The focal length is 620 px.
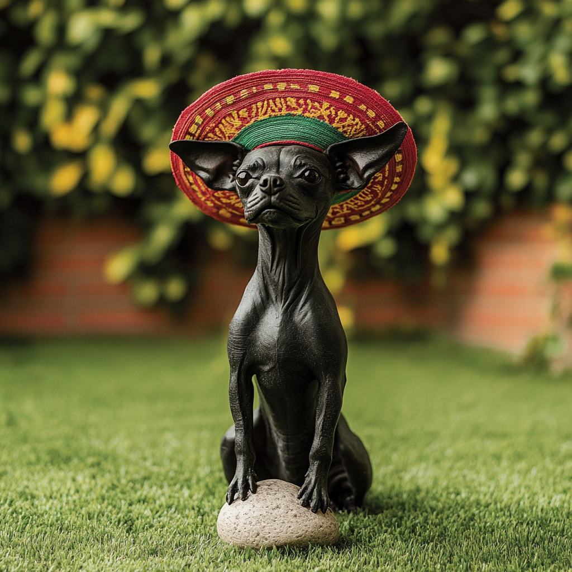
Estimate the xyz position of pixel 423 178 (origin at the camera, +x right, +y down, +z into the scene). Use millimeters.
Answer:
(921, -719, 4117)

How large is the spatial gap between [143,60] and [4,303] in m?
2.11

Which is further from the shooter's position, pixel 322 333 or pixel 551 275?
pixel 551 275

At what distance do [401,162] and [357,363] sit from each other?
2.46 meters

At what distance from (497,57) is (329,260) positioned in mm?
1613

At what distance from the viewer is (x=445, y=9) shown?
13.1 ft

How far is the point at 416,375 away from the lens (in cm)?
371

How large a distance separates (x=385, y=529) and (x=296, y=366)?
1.69ft

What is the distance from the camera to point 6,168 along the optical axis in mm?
4355

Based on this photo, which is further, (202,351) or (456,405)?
(202,351)

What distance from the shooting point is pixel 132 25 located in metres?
3.92

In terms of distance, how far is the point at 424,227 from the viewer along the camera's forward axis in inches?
163

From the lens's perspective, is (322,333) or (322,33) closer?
(322,333)

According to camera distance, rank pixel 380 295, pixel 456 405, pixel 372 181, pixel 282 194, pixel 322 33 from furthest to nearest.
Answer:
pixel 380 295, pixel 322 33, pixel 456 405, pixel 372 181, pixel 282 194

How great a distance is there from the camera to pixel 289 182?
152 cm

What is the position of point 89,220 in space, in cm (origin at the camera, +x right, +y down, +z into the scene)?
(-150, -50, 470)

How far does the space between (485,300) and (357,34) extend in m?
1.98

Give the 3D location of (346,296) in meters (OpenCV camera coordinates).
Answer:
(0.45, 0.08, 4.64)

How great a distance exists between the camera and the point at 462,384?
350 cm

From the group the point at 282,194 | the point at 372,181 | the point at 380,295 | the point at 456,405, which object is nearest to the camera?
the point at 282,194

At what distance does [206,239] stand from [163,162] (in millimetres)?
782

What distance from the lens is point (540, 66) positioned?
3.58 metres

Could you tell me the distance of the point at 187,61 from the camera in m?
4.05
